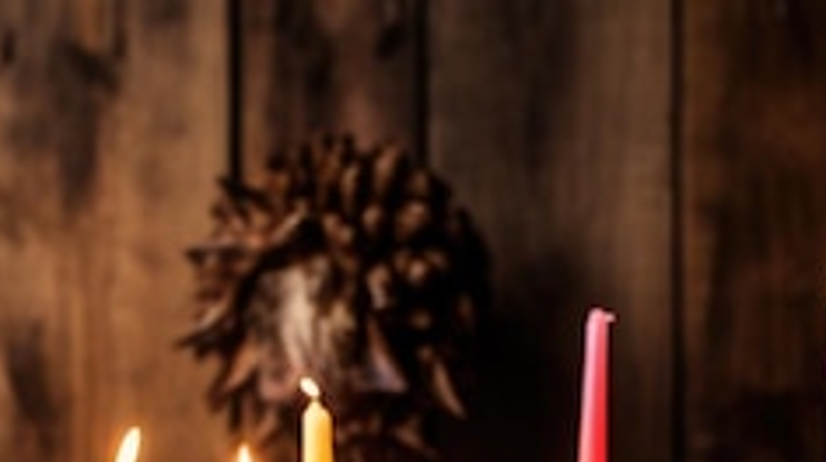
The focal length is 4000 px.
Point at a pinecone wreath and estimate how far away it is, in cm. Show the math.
Position in the image: (341, 292)
Edge pixels: (330, 138), (348, 442)
Size in pixels = sqrt((348 - 330)^2 + (442 - 138)^2) = 305 px
Actual size ≈ 15.4 cm
Distance = focal length * actual size / size in pixels = 4000 * 15.4 / 305 = 202.0 cm
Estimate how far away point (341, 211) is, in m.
2.010
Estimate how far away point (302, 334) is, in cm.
200.3
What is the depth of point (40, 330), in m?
2.134
